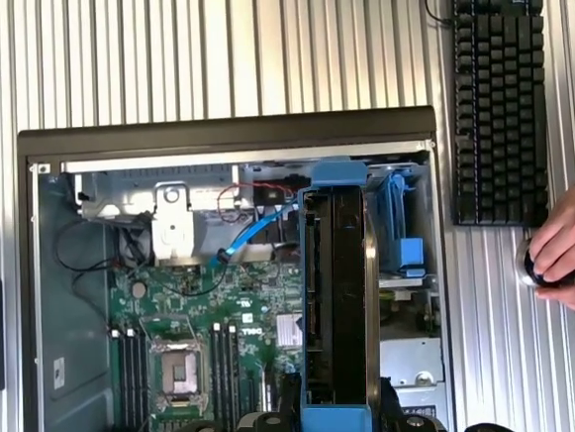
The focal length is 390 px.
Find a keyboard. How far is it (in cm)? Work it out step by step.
Position in the image: (498, 34)
Endpoints: (455, 113), (544, 112)
Apparent span = √((544 - 455)² + (113 - 112)²) = 89 px
Physical span ≈ 12.0 cm
Distance from the camera = focal length × physical span / apparent span = 390 × 12.0 / 89 = 52.6 cm
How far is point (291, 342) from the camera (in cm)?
51.7
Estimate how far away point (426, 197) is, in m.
0.42
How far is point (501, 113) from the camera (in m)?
0.52
